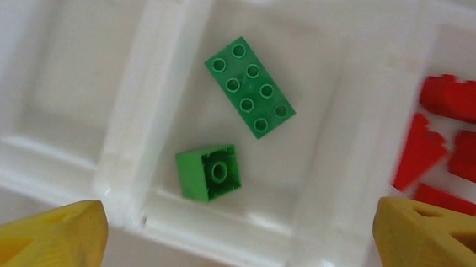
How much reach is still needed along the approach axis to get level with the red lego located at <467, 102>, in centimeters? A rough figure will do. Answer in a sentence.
For the fingertips to be even with the red lego located at <467, 102>, the arm must advance 11 cm.

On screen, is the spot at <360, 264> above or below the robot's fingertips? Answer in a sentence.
The spot at <360, 264> appears below the robot's fingertips in the frame.

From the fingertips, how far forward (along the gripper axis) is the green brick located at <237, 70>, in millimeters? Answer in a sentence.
The remaining forward travel before the fingers are even with the green brick located at <237, 70> is 139 mm.

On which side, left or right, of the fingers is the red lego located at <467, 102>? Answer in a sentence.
To grasp the red lego located at <467, 102>, the jaws have to slide right.

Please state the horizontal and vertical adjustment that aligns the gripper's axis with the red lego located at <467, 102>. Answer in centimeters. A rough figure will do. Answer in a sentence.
The in-plane displacement from the gripper axis to the red lego located at <467, 102> amounts to 14 cm to the right and 2 cm down.

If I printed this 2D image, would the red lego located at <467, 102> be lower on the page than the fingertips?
No.

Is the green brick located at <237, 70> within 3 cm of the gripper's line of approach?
yes

